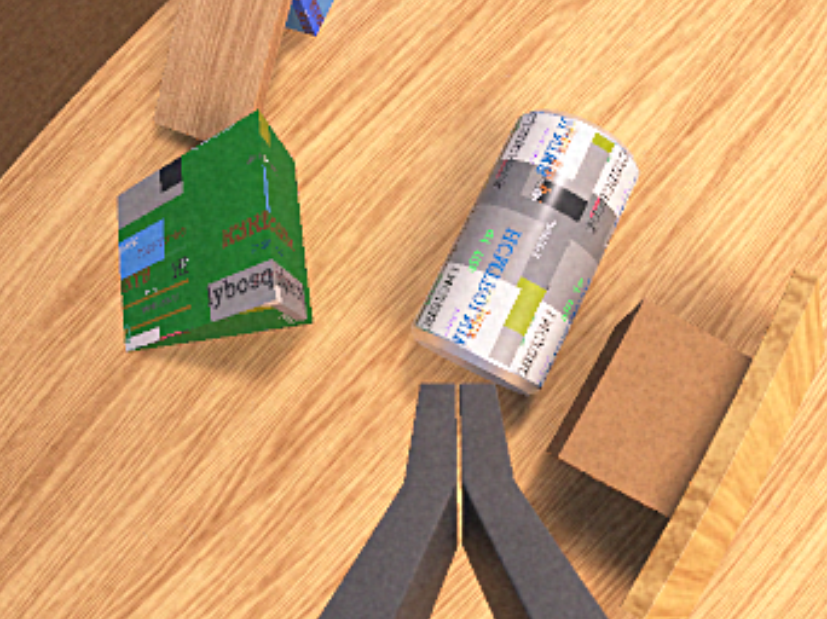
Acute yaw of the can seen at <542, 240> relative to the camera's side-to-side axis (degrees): 63 deg
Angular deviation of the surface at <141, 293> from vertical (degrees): 56 deg
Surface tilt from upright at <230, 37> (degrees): 62 deg
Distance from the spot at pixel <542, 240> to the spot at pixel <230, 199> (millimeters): 145 millimeters
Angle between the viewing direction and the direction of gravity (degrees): 11 deg
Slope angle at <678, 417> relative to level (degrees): 0 deg
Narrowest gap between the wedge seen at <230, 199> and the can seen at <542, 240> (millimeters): 55 millimeters
